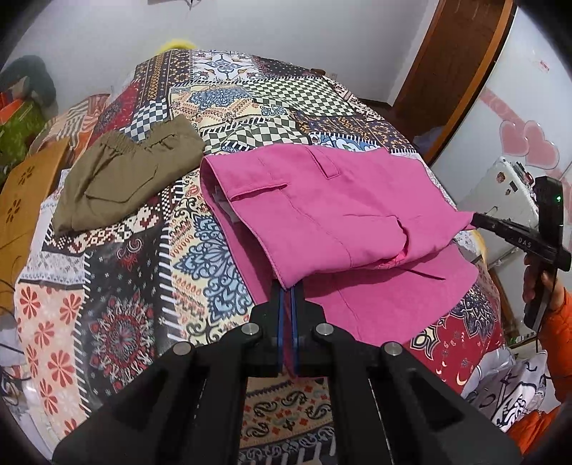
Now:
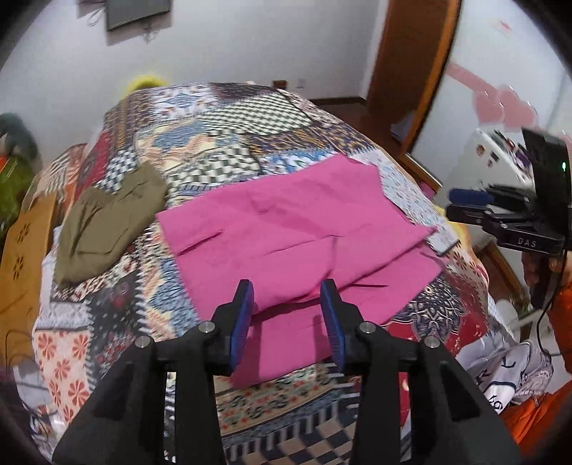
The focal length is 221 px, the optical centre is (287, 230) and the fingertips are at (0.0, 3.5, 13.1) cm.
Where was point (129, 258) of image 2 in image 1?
[149, 211]
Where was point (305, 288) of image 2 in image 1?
[391, 251]
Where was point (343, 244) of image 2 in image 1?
[406, 227]
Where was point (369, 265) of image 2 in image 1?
[427, 247]
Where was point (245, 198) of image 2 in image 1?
[309, 159]
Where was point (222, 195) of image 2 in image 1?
[285, 150]
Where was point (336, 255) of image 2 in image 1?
[407, 232]
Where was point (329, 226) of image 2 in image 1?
[391, 207]
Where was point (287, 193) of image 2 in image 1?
[350, 166]
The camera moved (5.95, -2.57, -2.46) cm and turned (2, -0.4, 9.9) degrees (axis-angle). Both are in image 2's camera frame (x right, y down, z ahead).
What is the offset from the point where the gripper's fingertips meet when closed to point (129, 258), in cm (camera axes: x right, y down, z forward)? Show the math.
In image 1: (149, 211)
Lens distortion: too large to triangulate
Depth by eye ≈ 24.8 cm
Right of the camera ≈ -22.0 cm
Down from the camera ≈ 4.0 cm
Offset = (right, down, depth) − fingertips = (-22.0, 4.0, 24.8) − (0.0, 3.5, 13.1) = (-22.0, 0.5, 11.7) cm
Between the fingers? no
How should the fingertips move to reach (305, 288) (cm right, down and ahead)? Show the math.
In image 1: (391, 251)
Lens distortion: too large to triangulate
Depth by eye ≈ 15.8 cm
Right of the camera ≈ 1.3 cm
Down from the camera ≈ 4.3 cm
Offset = (right, down, depth) − fingertips = (1.3, 4.3, 15.8) − (0.0, 3.5, 13.1) = (1.3, 0.8, 2.7) cm
Between the fingers? no
